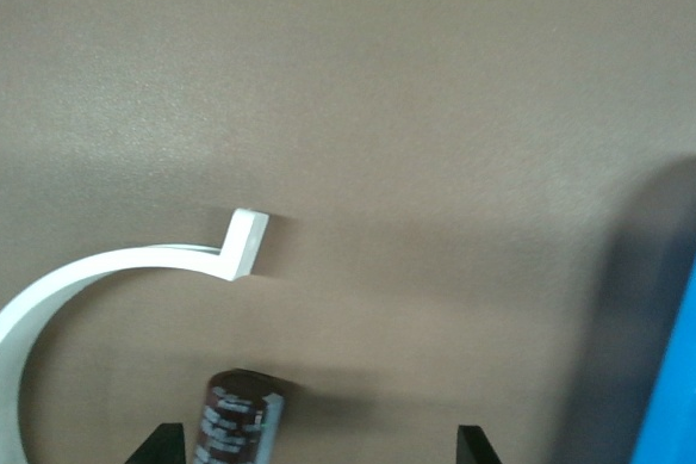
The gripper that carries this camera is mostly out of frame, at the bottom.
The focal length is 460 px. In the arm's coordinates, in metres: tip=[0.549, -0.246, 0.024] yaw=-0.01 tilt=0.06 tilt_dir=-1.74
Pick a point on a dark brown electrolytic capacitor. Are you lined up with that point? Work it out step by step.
Dark brown electrolytic capacitor: at (235, 440)
Spot straight below the gripper: (325, 413)
Offset right in the image ≈ -0.031 m
Offset up in the image ≈ 0.003 m
Image right, in the arm's axes = (cos(yaw), sin(yaw)) = (cos(-0.01), sin(-0.01)) = (1.000, -0.010)
Image up, in the arm's axes = (-sin(yaw), cos(yaw)) = (0.010, 1.000)
Move = offset right × image right + offset up × image up = -0.031 × (1.000, -0.010) + 0.003 × (0.010, 1.000) = (-0.031, 0.003) m
New position = tip + move = (0.549, -0.246) + (-0.031, 0.003) = (0.518, -0.243) m
Length of the move = √((-0.031)² + 0.003²) = 0.031 m
Lined up (within 0.02 m)? 0.031 ≥ 0.02, so no
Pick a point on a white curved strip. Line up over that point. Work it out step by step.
White curved strip: at (37, 331)
Spot straight below the gripper: (325, 413)
Offset right in the image ≈ -0.116 m
Offset up in the image ≈ 0.039 m
Image right, in the arm's axes = (cos(yaw), sin(yaw)) = (cos(-0.01), sin(-0.01)) = (1.000, -0.010)
Image up, in the arm's axes = (-sin(yaw), cos(yaw)) = (0.010, 1.000)
Move = offset right × image right + offset up × image up = -0.116 × (1.000, -0.010) + 0.039 × (0.010, 1.000) = (-0.116, 0.040) m
New position = tip + move = (0.549, -0.246) + (-0.116, 0.040) = (0.433, -0.206) m
Length of the move = √((-0.116)² + 0.040²) = 0.123 m
Lined up already (within 0.02 m)? 0.123 ≥ 0.02, so no
